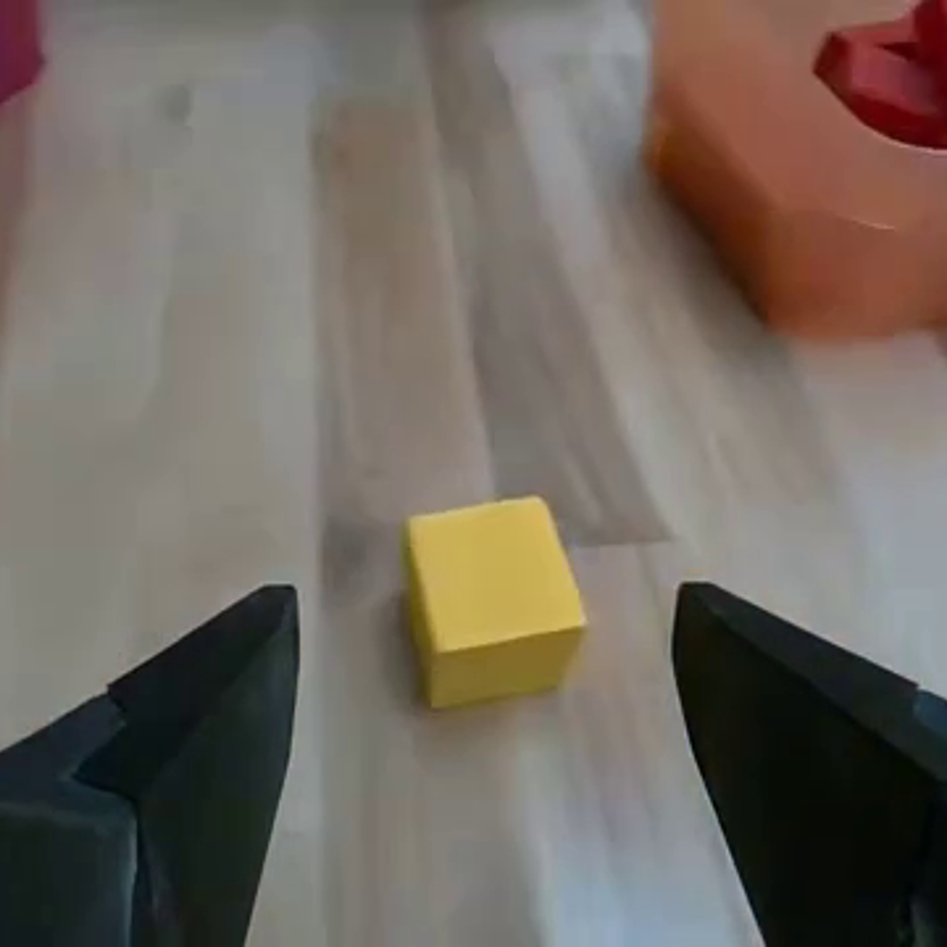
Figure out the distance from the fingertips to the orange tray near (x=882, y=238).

About 16.1cm.

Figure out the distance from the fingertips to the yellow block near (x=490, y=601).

Something like 5.3cm.

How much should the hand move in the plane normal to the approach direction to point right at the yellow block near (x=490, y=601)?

You'd move 0.6cm to the right and 2.3cm down.

